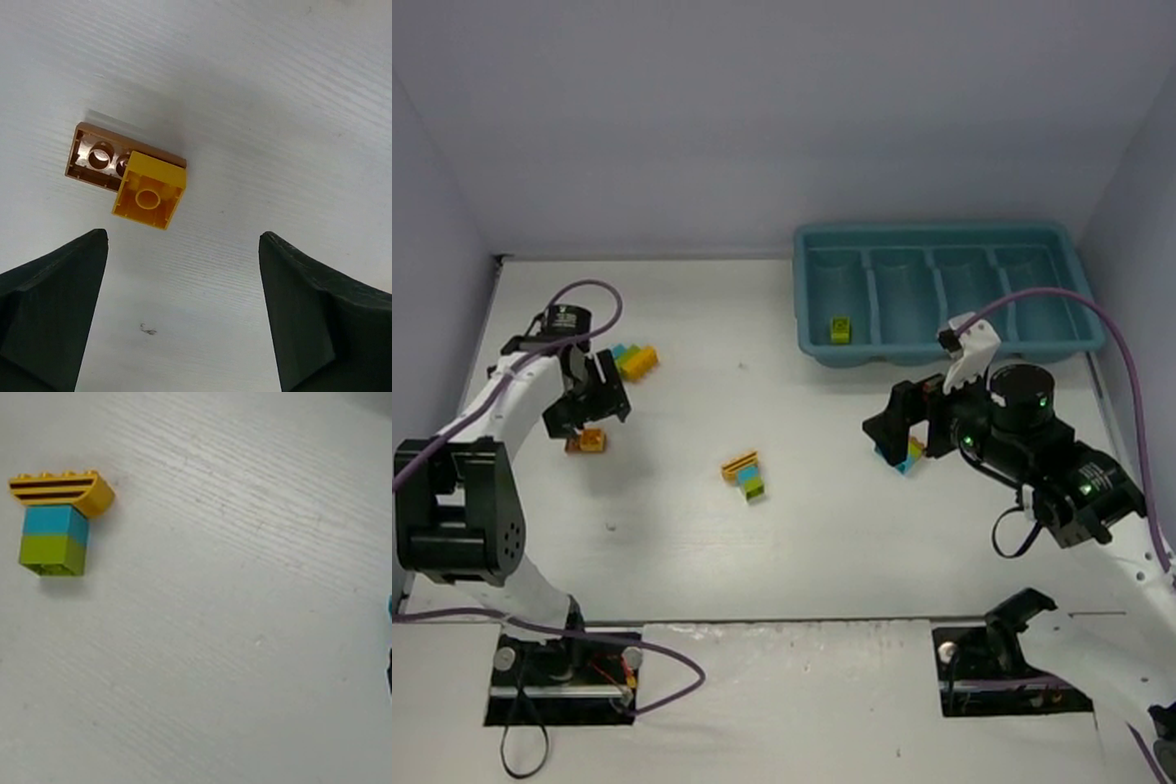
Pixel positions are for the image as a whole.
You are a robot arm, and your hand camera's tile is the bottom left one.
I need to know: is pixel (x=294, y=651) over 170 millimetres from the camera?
Yes.
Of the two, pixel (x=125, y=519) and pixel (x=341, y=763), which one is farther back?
pixel (x=125, y=519)
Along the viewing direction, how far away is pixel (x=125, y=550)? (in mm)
444
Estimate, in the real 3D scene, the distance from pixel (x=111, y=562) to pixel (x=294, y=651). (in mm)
130
